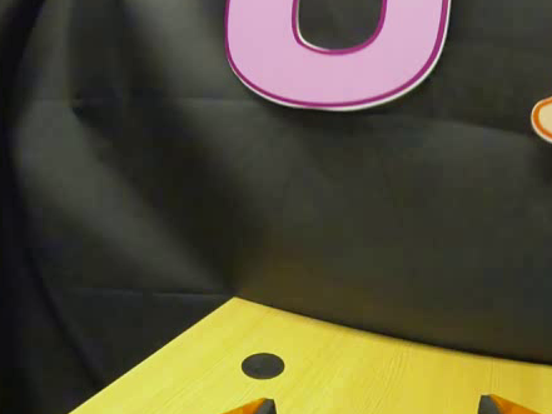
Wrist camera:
Question: Need depth of point 128,185 from the camera. I need it in meters. Roughly is fine.
Answer: The range from the camera to point 128,185 is 0.56 meters.

Question: Give the depth of point 150,106 relative to the camera. I need it in meters. Roughly is fine.
Answer: The picture puts point 150,106 at a depth of 0.51 meters.

Question: Point 150,290 vs point 533,242: is the first one nearer the camera? (Y/N)
Answer: N.

Question: closer to camera: point 546,158 or point 123,277?
Answer: For point 546,158 versus point 123,277, closer to the camera is point 546,158.

Question: Compute the depth of point 465,150 in camera coordinates. I need it in meters. Roughly is fine.
Answer: The picture puts point 465,150 at a depth of 0.36 meters.

Question: From point 123,277, how far is point 533,242? I need it in meters. Roughly is fine.
Answer: Measured point to point, point 123,277 and point 533,242 are 0.58 meters apart.

